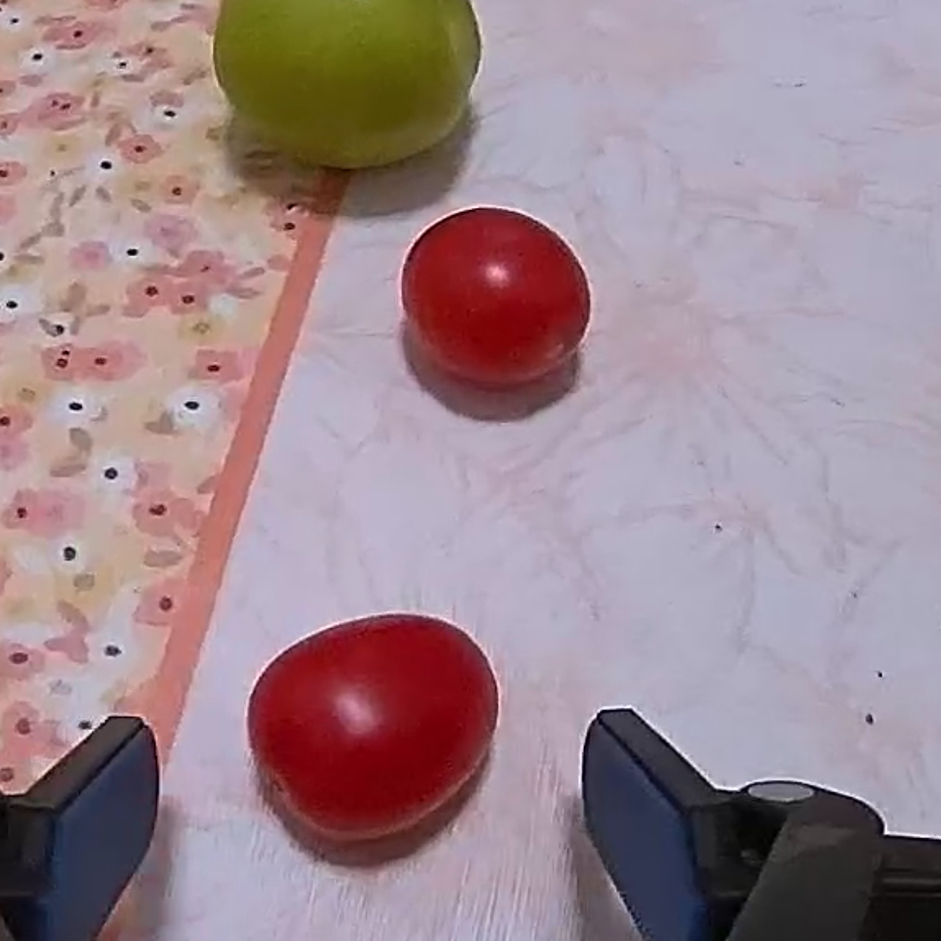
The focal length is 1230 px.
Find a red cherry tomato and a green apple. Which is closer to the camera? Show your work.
Red cherry tomato: at (374, 725), depth ≈ 14.0 cm
Green apple: at (350, 41), depth ≈ 22.0 cm
Comparison: 14.0 < 22.0
Answer: red cherry tomato
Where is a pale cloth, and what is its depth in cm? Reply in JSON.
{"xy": [805, 640], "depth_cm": 19.4}
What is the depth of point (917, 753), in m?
0.182
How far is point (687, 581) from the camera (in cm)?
20.0
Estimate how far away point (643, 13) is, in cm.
28.5
